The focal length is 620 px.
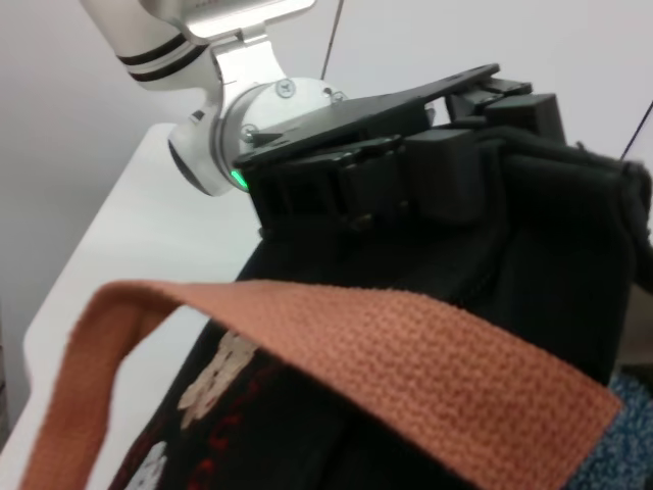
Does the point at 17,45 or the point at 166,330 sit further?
the point at 17,45

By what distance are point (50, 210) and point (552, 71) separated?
67.0 centimetres

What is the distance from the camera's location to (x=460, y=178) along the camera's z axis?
137 millimetres

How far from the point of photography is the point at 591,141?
2.540ft

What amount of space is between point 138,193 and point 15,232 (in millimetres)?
356

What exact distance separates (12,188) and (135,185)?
300 millimetres

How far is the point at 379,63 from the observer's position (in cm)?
72.1

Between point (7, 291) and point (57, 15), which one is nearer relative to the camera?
point (57, 15)

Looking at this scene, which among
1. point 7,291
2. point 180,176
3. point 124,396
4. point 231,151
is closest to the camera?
point 231,151

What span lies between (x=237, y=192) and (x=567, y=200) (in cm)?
56.4

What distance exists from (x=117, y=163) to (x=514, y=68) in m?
0.505

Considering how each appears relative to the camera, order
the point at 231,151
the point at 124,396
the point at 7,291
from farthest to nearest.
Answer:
the point at 7,291 → the point at 124,396 → the point at 231,151

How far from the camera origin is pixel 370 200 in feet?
0.512

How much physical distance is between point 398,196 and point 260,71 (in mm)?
153

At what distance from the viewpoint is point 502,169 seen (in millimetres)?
138

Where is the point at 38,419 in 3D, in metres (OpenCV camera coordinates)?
(-0.189, 0.111, 0.401)

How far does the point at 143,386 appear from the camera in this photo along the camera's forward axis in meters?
0.430

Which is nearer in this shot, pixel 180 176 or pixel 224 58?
pixel 224 58

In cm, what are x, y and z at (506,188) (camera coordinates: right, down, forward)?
(3.8, -1.3, 13.7)

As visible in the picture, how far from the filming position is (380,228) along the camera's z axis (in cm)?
16.2

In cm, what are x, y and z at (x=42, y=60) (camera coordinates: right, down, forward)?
(-33.9, -21.6, 72.6)

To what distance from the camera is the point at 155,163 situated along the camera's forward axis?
0.674 m

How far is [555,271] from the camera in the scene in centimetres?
12.5
